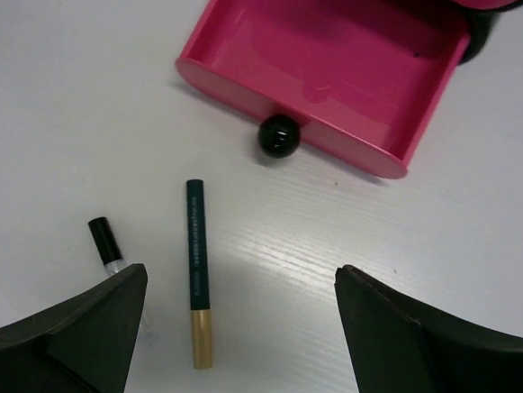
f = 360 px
**Does the black knob stretch wider than 0.07 meters?**
No

**Camera-to-black cap @ (103, 236) range? Roughly is fine.**
Approx. 0.25 meters

